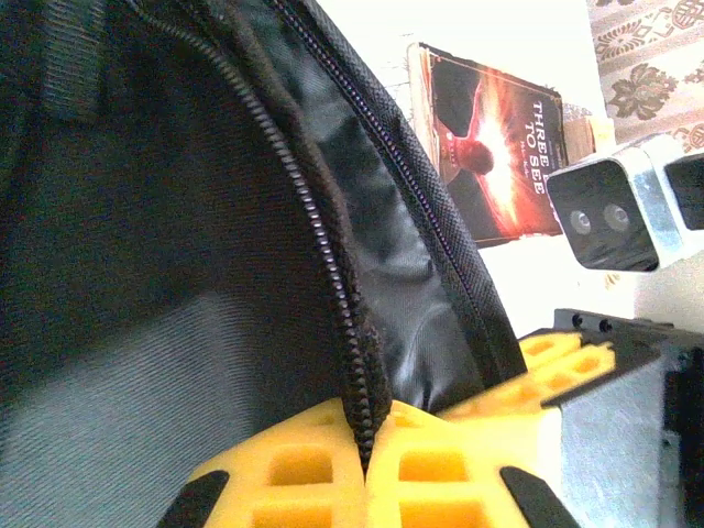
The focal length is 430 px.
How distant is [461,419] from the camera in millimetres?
126

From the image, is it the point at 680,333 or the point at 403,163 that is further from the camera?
the point at 680,333

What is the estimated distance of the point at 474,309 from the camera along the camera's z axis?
0.417ft

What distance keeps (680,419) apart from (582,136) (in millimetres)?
348

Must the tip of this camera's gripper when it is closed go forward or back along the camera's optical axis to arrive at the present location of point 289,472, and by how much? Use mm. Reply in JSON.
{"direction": "back", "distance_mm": 22}

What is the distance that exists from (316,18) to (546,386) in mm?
117

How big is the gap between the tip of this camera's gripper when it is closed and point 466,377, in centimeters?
5.3

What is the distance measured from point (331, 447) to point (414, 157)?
74 millimetres

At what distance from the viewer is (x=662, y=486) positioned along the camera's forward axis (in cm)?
12.3

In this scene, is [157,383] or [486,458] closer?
[486,458]

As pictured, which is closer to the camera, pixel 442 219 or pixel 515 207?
pixel 442 219

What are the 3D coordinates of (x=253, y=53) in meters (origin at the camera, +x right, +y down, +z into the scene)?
(-0.020, -0.042, 0.084)

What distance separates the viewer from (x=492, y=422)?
0.121 m

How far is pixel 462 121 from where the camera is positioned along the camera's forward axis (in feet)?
1.012

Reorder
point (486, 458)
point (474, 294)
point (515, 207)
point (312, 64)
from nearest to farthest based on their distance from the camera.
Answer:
point (486, 458), point (312, 64), point (474, 294), point (515, 207)

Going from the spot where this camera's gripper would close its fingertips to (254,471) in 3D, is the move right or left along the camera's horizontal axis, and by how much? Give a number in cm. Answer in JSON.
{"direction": "left", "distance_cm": 1.7}

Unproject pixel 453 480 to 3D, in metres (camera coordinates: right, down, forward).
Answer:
(0.016, 0.036, 0.071)

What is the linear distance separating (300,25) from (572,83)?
455 millimetres

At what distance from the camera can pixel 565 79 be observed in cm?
44.6

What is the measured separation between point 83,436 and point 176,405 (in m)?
0.025

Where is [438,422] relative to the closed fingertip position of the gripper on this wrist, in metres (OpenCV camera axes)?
(0.013, -0.005, -0.015)

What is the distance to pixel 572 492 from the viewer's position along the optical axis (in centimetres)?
11.5

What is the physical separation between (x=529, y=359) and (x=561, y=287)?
30.5 cm

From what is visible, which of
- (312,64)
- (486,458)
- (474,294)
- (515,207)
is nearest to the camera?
(486,458)

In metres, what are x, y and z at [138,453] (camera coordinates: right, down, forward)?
(-0.065, 0.056, 0.126)

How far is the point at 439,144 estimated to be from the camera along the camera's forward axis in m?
0.288

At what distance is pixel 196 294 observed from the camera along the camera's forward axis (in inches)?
5.18
